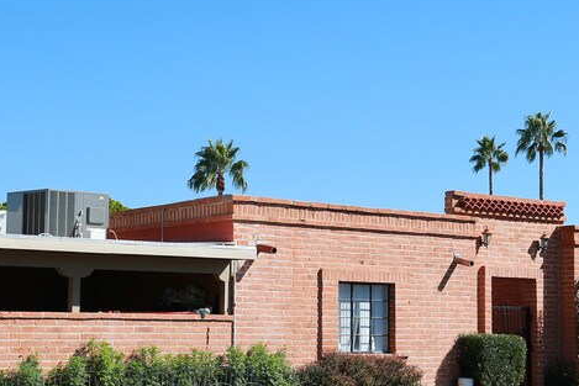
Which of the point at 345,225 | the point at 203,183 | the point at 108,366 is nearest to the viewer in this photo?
the point at 108,366

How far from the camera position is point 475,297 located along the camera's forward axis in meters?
31.6

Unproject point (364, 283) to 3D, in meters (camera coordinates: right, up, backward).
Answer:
(1.72, -2.06, -29.43)

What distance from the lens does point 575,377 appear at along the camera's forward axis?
32480 millimetres

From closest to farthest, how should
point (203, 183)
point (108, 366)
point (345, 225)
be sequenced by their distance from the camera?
point (108, 366) → point (345, 225) → point (203, 183)

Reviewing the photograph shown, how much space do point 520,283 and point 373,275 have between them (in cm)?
545

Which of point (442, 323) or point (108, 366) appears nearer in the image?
point (108, 366)

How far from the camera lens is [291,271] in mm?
28061

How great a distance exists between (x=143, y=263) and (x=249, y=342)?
286cm

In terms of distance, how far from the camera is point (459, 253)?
31183 millimetres

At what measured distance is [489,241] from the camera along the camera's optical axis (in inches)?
1254

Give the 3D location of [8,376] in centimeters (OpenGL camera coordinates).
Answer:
(-495, -324, -2300)

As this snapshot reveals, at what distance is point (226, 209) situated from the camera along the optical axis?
27.5 m

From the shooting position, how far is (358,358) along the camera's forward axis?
28114mm

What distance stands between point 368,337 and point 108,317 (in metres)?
7.15

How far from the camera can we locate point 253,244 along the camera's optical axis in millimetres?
27438

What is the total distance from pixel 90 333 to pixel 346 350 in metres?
6.84

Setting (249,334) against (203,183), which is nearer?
(249,334)

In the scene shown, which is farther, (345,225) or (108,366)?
(345,225)

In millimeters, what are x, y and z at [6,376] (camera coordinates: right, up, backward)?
(-4965, -3235, -22968)

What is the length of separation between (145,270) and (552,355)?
469 inches

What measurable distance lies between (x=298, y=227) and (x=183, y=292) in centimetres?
287

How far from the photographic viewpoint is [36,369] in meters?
23.2
